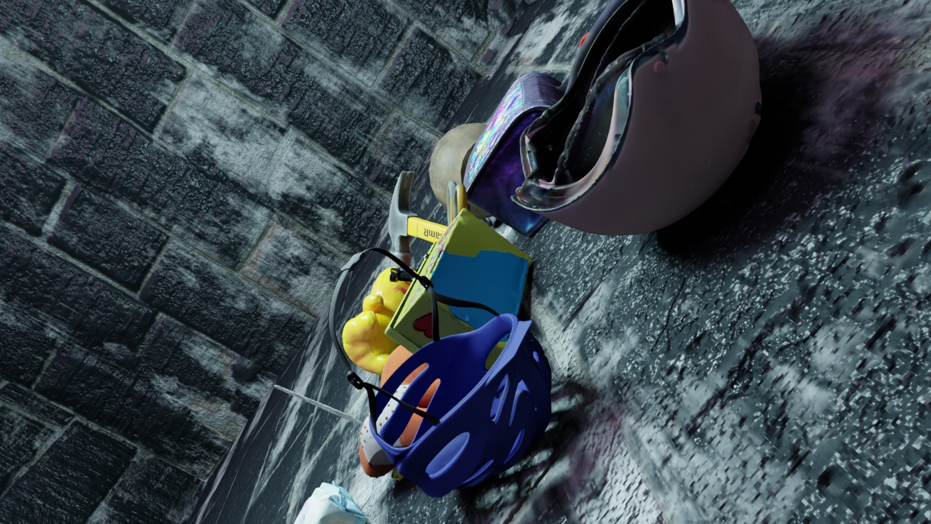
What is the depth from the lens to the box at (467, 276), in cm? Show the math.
Edge pixels: (493, 229), (411, 351)
True size parallel to the image plane ≈ 17.4 cm
Size in pixels = √((493 − 411)² + (351 − 229)²) = 147 px
Focal length ≈ 670 px
Depth = focal length × true size ÷ size in pixels = 670 × 17.4 ÷ 147 = 79.3 cm
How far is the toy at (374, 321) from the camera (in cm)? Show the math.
Edge pixels: (404, 281), (355, 364)
True size parallel to the image plane ≈ 16.0 cm
Size in pixels = √((404 − 355)² + (364 − 281)²) = 96 px
Depth = focal length × true size ÷ size in pixels = 670 × 16.0 ÷ 96 = 111.7 cm
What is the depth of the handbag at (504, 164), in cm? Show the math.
Edge pixels: (542, 72), (521, 234)
True size parallel to the image plane ≈ 23.3 cm
Size in pixels = √((542 − 521)² + (234 − 72)²) = 163 px
Depth = focal length × true size ÷ size in pixels = 670 × 23.3 ÷ 163 = 95.8 cm
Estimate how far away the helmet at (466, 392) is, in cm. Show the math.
Edge pixels: (428, 279), (428, 496)
True size parallel to the image plane ≈ 19.2 cm
Size in pixels = 496 − 279 = 217 px
Depth = focal length × true size ÷ size in pixels = 670 × 19.2 ÷ 217 = 59.3 cm
